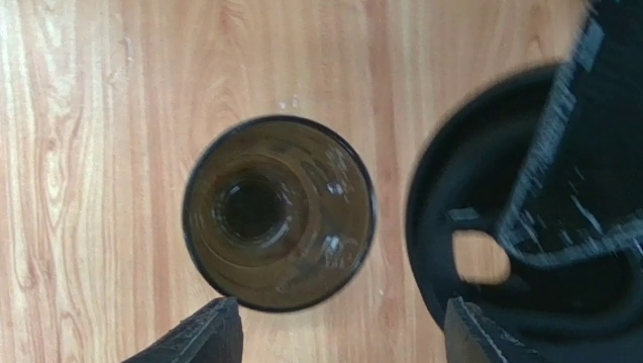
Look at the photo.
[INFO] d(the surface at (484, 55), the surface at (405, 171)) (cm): 9.3
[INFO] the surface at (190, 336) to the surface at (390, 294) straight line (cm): 29.9
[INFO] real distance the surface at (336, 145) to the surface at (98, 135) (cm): 14.6
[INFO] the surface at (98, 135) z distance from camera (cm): 36.5
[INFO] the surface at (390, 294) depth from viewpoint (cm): 40.5
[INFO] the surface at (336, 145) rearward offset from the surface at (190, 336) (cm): 18.1
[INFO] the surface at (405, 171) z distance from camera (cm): 41.0
